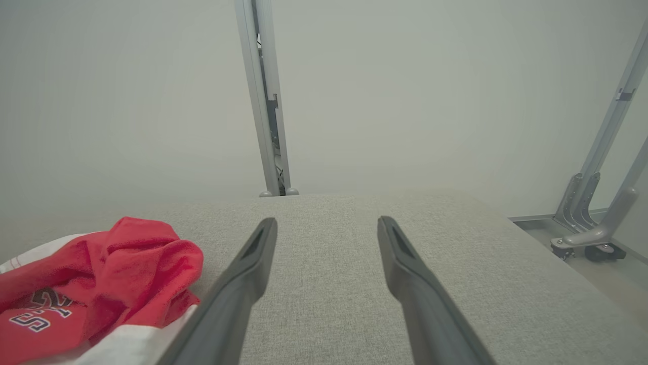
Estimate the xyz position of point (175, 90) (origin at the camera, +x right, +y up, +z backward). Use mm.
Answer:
(-357, 267, -593)

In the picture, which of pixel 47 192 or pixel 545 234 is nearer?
pixel 47 192

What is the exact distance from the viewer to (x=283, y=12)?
1.804ft

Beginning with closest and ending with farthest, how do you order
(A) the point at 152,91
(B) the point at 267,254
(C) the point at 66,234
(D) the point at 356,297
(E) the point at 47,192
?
(B) the point at 267,254 < (D) the point at 356,297 < (C) the point at 66,234 < (A) the point at 152,91 < (E) the point at 47,192

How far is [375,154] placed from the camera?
71.7 cm

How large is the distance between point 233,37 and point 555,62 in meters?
0.824

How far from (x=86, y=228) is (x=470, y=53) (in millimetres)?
863

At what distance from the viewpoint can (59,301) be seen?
0.166 m

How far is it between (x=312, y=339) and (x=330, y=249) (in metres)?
0.109

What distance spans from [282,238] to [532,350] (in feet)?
0.838

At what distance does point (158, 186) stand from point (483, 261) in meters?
0.774

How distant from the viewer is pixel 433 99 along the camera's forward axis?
65.7cm

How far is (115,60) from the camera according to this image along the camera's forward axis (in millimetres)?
550

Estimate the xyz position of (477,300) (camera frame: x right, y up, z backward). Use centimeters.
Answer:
(14.0, -9.0, -22.3)

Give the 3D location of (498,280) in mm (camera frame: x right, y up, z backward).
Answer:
(176, -79, -246)

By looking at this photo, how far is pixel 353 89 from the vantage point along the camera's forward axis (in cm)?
63.4

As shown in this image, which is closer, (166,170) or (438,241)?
(438,241)

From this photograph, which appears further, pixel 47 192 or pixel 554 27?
pixel 47 192

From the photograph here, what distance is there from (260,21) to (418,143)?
50.1 cm

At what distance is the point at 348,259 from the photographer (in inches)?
10.73

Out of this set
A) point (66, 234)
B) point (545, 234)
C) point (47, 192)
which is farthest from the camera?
point (545, 234)

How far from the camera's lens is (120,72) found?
56.2 centimetres

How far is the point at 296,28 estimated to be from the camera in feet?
1.856
